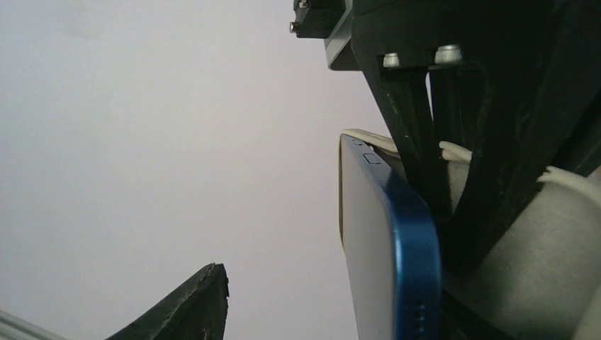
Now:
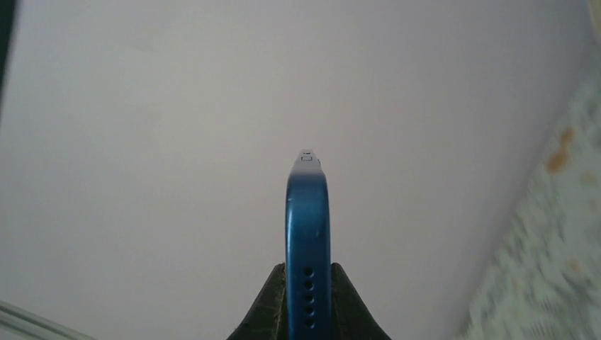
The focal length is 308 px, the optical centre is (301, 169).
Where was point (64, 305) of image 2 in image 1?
[54, 306]
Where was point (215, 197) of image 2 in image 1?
[185, 202]
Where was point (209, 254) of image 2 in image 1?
[185, 264]
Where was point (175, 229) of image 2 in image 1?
[147, 236]
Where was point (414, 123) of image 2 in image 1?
hidden
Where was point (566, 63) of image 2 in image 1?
out of view
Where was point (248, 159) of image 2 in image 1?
[216, 160]
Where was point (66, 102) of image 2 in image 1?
[17, 97]
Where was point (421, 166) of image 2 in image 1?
hidden
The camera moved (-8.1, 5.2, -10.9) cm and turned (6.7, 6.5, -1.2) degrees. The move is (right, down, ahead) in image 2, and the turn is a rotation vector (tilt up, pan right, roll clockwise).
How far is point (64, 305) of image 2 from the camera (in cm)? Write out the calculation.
Same point in image 1: (54, 306)
Lens distortion: small
Without the rotation = (54, 306) rotated by (-6.7, -6.5, 1.2) degrees = (-33, 364)
Shift in x = -33 - 64 = -97 px
Pixels from centre = -33 - 301 = -334 px
Depth = (focal length · move right - pixels from centre · move ahead) / shift = (308 · (-8.1) - (-334) · (-10.9)) / (-97) = (-2494.8 - 3640.6) / (-97) = -6135.4 / (-97) = 63.3 cm
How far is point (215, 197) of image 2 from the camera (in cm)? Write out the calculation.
Same point in image 1: (185, 202)
Lens distortion: small
Without the rotation = (185, 202) rotated by (-6.7, -6.5, 1.2) degrees = (139, 239)
Shift in x = 139 - 215 = -76 px
Pixels from centre = 139 - 301 = -162 px
Depth = (focal length · move right - pixels from centre · move ahead) / shift = (308 · (-8.1) - (-162) · (-10.9)) / (-76) = (-2494.8 - 1765.8) / (-76) = -4260.6 / (-76) = 56.1 cm
